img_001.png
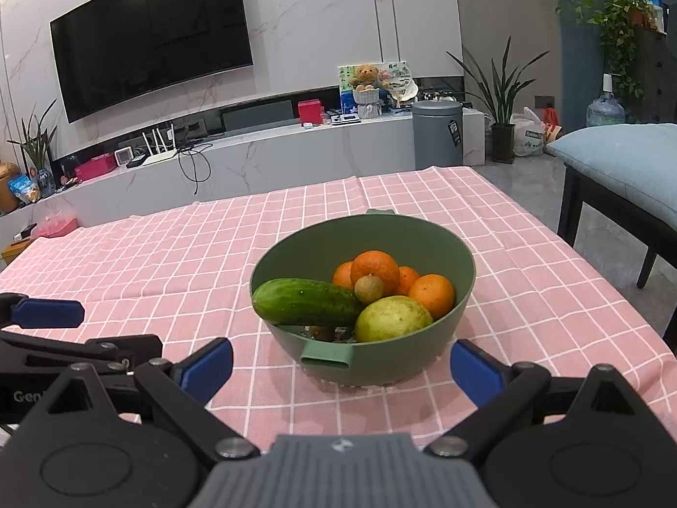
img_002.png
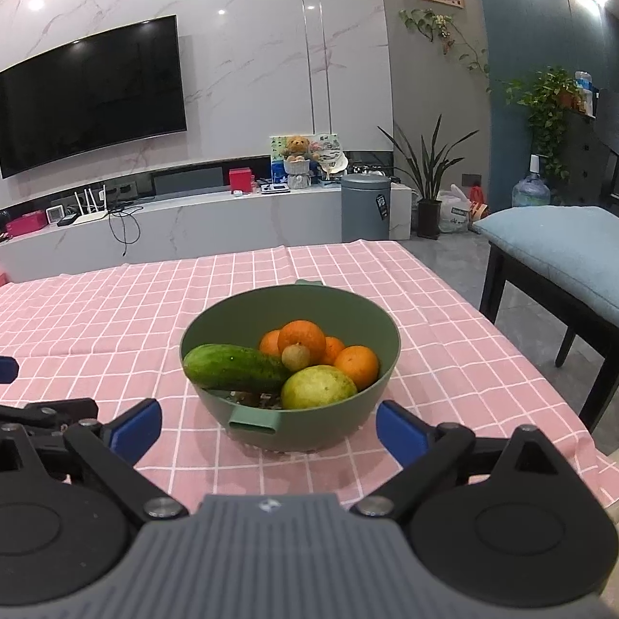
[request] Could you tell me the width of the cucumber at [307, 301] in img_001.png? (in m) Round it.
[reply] That'd be about 0.03 m.
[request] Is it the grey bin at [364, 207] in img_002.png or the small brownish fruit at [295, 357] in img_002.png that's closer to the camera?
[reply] The small brownish fruit, I think.
